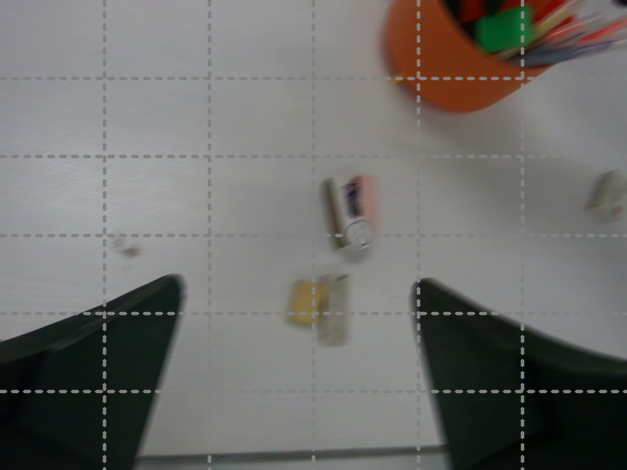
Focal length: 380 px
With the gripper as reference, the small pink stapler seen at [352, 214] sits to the right.
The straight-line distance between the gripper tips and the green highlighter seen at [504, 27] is 25.1 cm.
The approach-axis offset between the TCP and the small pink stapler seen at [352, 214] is 13.2 cm.
